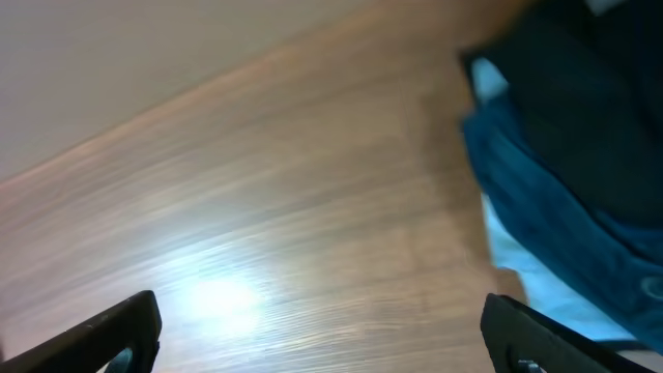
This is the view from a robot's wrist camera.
Measured only along the gripper's pointing direction, how far away from the fingertips is the navy fabric garment seen at [593, 258]?
Answer:
11.2 cm
Is the navy fabric garment seen at [593, 258] right of the gripper or left of it?
Answer:
right
